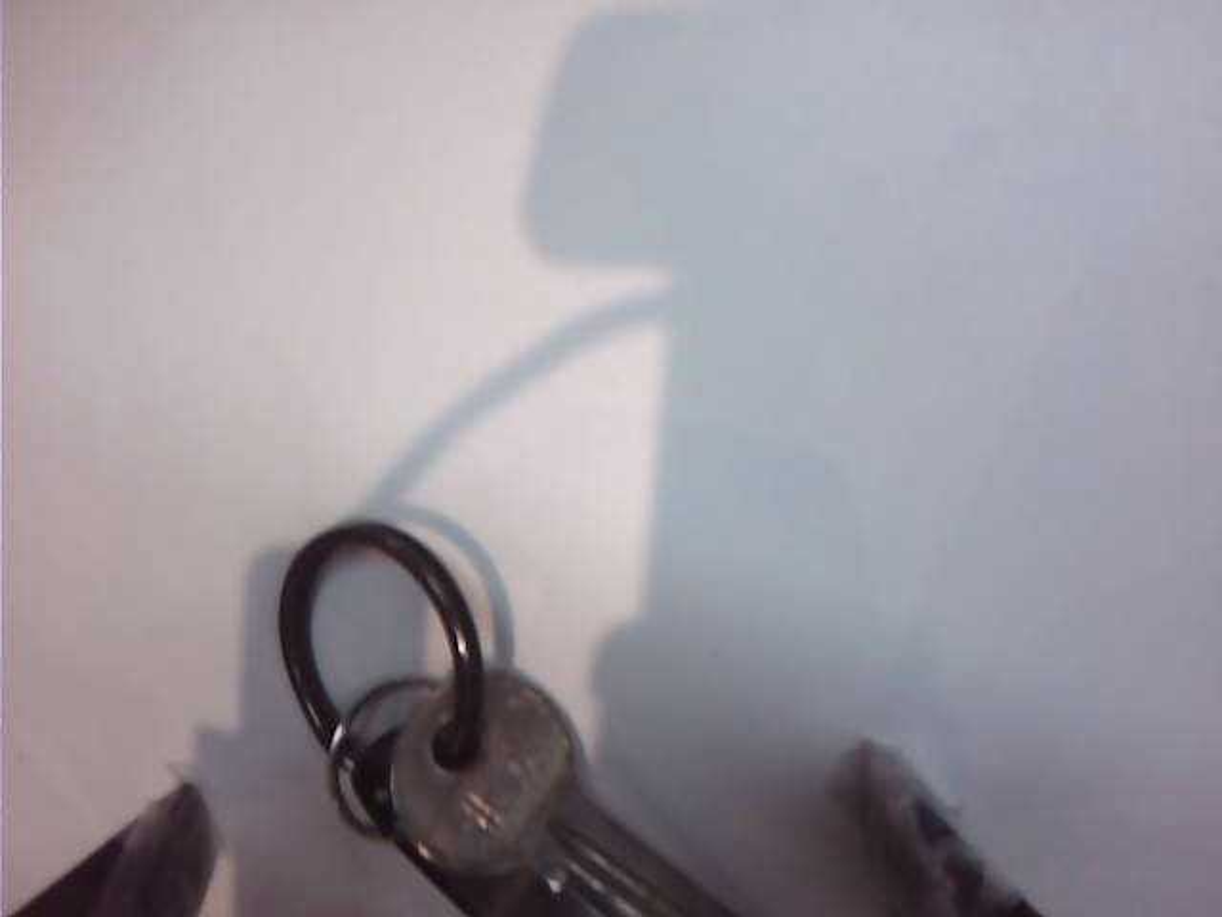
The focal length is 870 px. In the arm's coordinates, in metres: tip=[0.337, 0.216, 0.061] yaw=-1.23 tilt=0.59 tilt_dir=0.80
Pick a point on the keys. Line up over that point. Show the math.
Keys: pixel (449, 755)
Where the gripper would land: (590, 742)
Offset right in the picture: about -0.015 m
Offset up in the picture: about 0.000 m
Picture right, in the arm's axes = (cos(yaw), sin(yaw)) = (cos(-1.23), sin(-1.23)) = (0.334, -0.942)
Picture up, in the arm's axes = (-sin(yaw), cos(yaw)) = (0.942, 0.334)
Move = offset right * picture right + offset up * picture up = -0.015 * (0.334, -0.942) + 0.000 * (0.942, 0.334) = (-0.005, 0.014) m
Goal = tip + move = (0.337, 0.216) + (-0.005, 0.014) = (0.332, 0.230) m
Length of the move = sqrt((-0.005)^2 + 0.014^2) = 0.015 m
Lined up before moving (within 0.02 m)? 0.015 < 0.02, so yes
